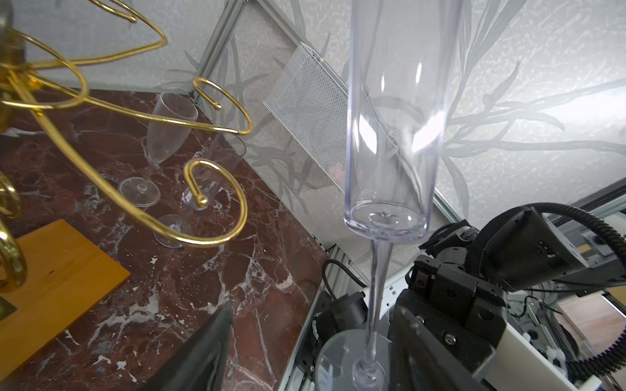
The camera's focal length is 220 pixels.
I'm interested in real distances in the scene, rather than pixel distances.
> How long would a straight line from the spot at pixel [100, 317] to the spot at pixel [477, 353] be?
roughly 439 mm
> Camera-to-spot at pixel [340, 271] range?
roughly 740 mm
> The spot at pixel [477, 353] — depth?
roughly 146 mm
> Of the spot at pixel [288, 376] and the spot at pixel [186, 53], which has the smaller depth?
the spot at pixel [288, 376]
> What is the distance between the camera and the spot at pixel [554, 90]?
roughly 504 mm
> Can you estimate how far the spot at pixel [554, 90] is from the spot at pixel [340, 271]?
roughly 697 mm
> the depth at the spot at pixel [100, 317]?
roughly 304 mm
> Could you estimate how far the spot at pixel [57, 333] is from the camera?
roughly 260 mm
